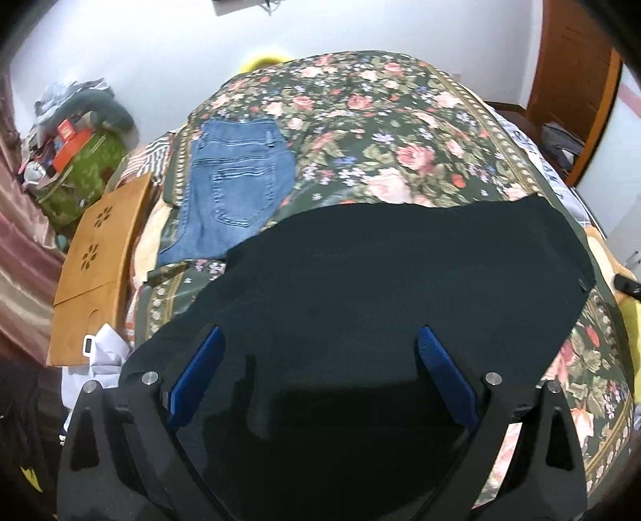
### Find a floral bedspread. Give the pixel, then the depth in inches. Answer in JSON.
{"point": [401, 132], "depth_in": 12.3}

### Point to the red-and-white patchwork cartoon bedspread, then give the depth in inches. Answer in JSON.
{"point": null, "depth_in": null}

